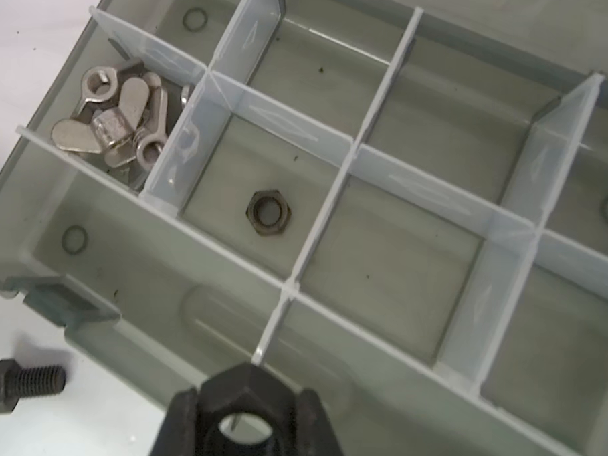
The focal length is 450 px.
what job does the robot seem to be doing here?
it seems to be sorting or picking up small hardware from a divided box.
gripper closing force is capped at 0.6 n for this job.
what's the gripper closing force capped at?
it's capped at 0.6 n.
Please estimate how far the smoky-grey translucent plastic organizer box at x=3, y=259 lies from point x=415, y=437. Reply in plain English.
My estimate is 0.219 metres.
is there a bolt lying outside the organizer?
yes, at the left
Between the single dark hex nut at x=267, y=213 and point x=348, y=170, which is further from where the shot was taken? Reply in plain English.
The more distant is the single dark hex nut at x=267, y=213.
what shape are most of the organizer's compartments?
rectangular
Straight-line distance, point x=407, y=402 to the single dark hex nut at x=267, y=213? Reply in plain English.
Approximately 0.106 metres.
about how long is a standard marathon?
about 42 km
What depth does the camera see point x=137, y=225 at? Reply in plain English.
About 0.243 metres.
